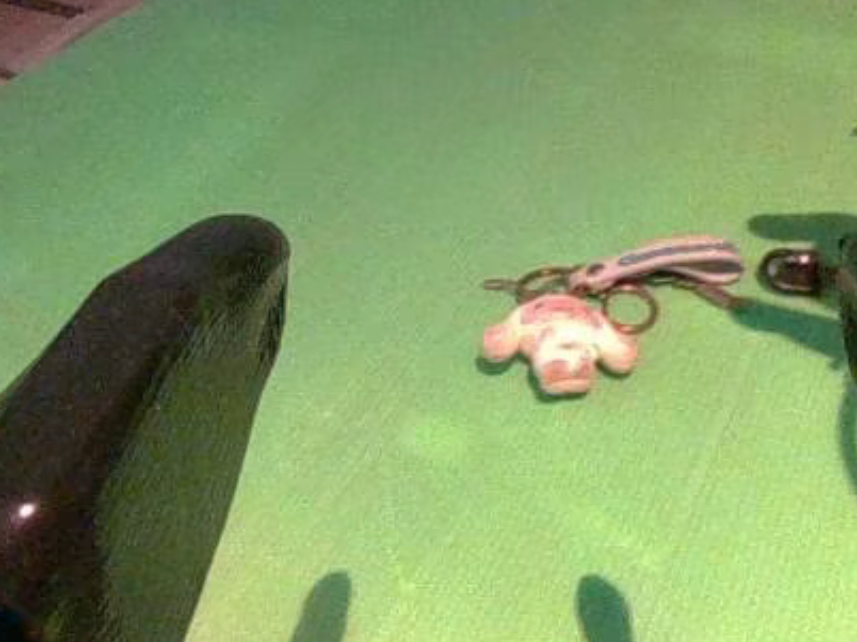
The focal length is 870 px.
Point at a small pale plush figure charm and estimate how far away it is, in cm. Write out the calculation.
Position in the image: (566, 338)
Endpoints: (539, 384), (585, 304)
Size in the image = sqrt((585 - 539)^2 + (384 - 304)^2) = 92 px
Physical size: about 3.5 cm
Depth = focal length * physical size / size in the image = 870 * 3.5 / 92 = 33.1 cm
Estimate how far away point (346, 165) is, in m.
0.430
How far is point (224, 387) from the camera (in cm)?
8.1
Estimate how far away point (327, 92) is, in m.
0.480
